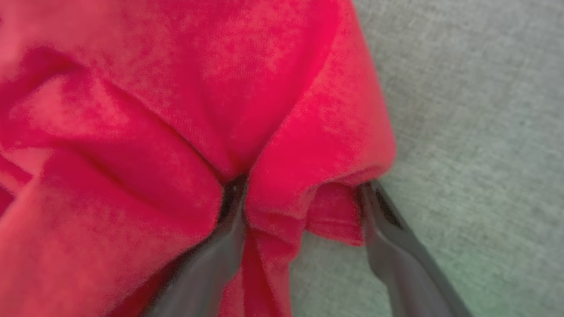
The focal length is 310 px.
Operator: Point <519, 188> closer than 54 mm to the lens? (yes/no)
Robot: No
Operator: Estimate how far from the lens point <413, 58> is. [mm] A rough figure will do. Tell me briefly.
Robot: About 87 mm.
Operator: How far away from the viewer does point <379, 229> sit? [mm] A rough figure will do. Answer in a sentence.
Robot: The depth is 79 mm.
Operator: Is point <544, 202> less than 40 mm away from where the picture was taken? (yes/no)
Robot: No
